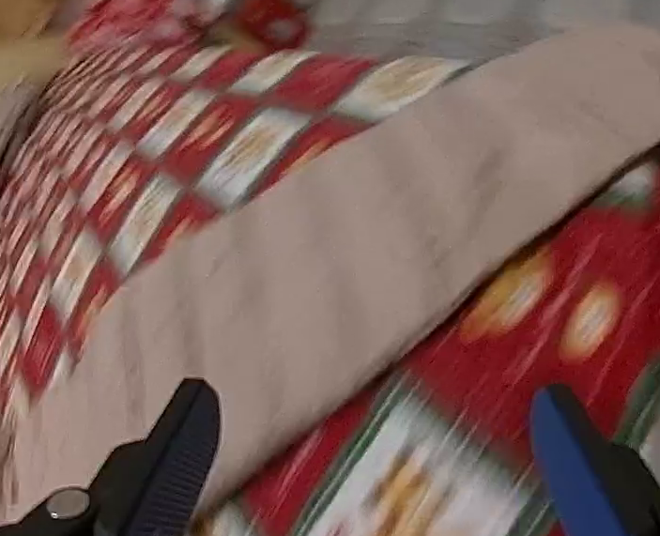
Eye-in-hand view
So how far away from us is point (470, 29) in this picture?
(A) 1988 millimeters (B) 1231 millimeters (C) 3211 millimeters
B
How far is point (206, 175) from where the picture was taken?
(A) 413 millimeters (B) 197 millimeters (C) 136 millimeters (D) 285 millimeters
A
how far away is point (32, 171) from the camera in this shot
(A) 591 millimeters (B) 1016 millimeters
B
Point (331, 319) or point (610, 517): which one is nearer the camera?
(A) point (610, 517) (B) point (331, 319)
A
